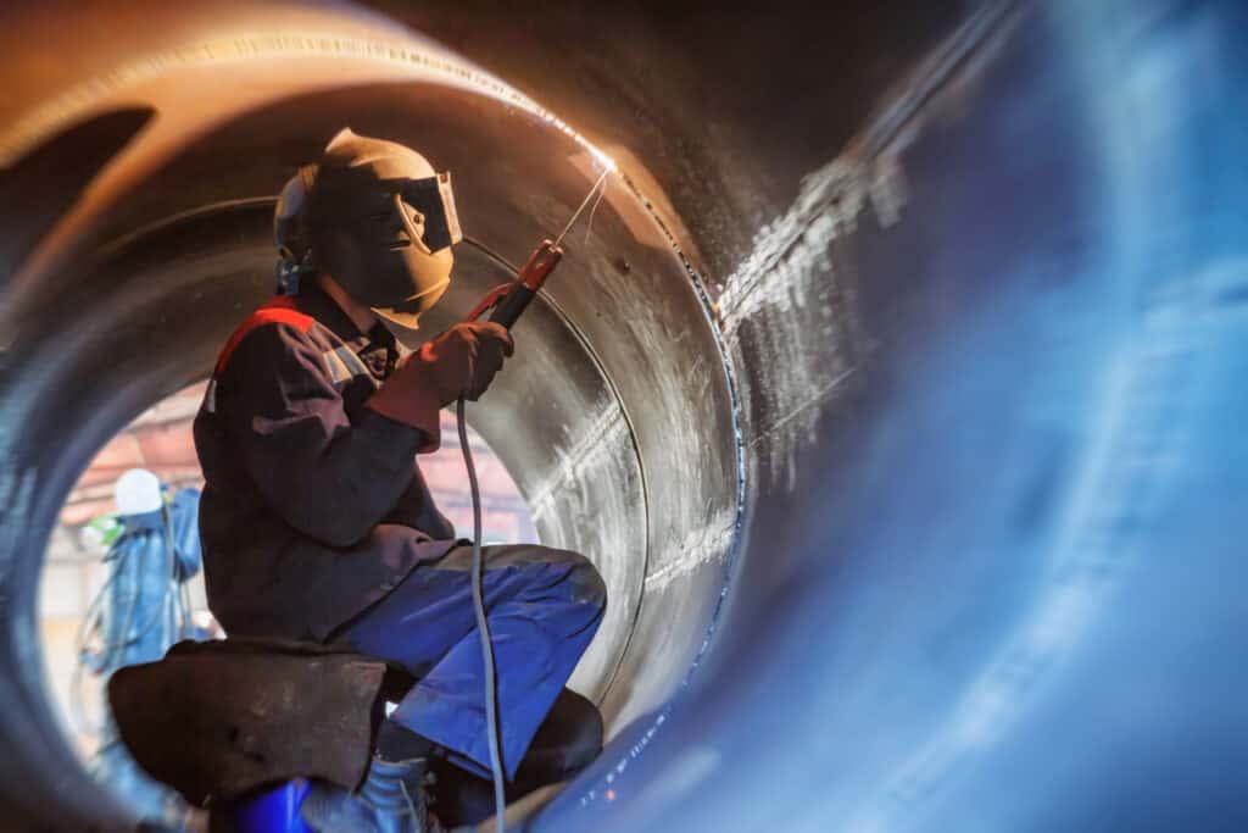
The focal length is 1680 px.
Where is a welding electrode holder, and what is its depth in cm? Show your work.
Location: (521, 288)
Edges: (474, 320), (558, 248)
Size in pixels = √((558 − 474)² + (320 − 248)²) = 111 px
True size ≈ 19.2 cm
Distance from the camera = focal length × true size / size in pixels = 1680 × 19.2 / 111 = 290.6 cm
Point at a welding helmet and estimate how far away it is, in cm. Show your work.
Location: (380, 226)
Edges: (344, 132), (416, 326)
Size in pixels = √((416 − 344)² + (326 − 132)²) = 207 px
True size ≈ 34.6 cm
Distance from the camera = focal length × true size / size in pixels = 1680 × 34.6 / 207 = 280.8 cm
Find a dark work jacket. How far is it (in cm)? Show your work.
Location: (307, 476)
Edges: (305, 292), (312, 638)
Size in pixels = √((312 − 305)² + (638 − 292)²) = 346 px
True size ≈ 54.3 cm
Distance from the camera = focal length × true size / size in pixels = 1680 × 54.3 / 346 = 263.7 cm
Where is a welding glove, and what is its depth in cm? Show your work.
Location: (444, 373)
Edges: (383, 415), (506, 329)
Size in pixels = √((506 − 383)² + (415 − 329)²) = 150 px
True size ≈ 23.4 cm
Distance from the camera = focal length × true size / size in pixels = 1680 × 23.4 / 150 = 262.1 cm
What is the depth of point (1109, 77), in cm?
180.8
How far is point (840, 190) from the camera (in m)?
2.120
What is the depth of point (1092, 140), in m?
1.832
